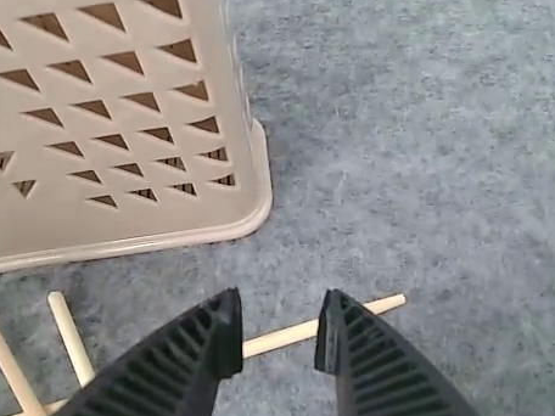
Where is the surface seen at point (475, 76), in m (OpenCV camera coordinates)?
(0.095, -0.064, 0.264)

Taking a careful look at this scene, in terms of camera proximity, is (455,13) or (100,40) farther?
(455,13)

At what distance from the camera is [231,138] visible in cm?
18.8

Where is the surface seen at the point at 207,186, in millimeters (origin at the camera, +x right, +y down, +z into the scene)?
(-26, -8, 205)

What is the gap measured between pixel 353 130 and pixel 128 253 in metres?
0.115

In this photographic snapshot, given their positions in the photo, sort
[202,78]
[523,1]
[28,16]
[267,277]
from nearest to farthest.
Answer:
1. [28,16]
2. [202,78]
3. [267,277]
4. [523,1]

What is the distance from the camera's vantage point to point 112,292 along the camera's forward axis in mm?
224

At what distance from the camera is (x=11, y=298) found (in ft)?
0.750

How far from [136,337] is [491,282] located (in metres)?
0.136

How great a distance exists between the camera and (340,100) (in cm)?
26.6

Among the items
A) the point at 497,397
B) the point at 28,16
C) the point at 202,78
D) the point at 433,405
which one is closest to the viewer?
the point at 433,405

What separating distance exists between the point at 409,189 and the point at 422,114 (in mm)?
43

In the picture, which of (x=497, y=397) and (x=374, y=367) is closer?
(x=374, y=367)

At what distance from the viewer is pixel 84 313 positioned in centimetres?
22.1

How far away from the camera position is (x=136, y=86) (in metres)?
0.161

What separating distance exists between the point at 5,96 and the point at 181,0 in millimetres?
61

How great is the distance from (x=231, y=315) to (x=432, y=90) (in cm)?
18.5

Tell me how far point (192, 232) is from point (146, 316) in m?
0.038

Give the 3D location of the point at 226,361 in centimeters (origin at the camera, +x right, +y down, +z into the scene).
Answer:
(-1.1, 3.3, 11.8)

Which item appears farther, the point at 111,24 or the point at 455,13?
the point at 455,13

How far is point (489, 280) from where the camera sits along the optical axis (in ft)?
0.673

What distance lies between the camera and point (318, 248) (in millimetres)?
223

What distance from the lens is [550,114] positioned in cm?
24.3
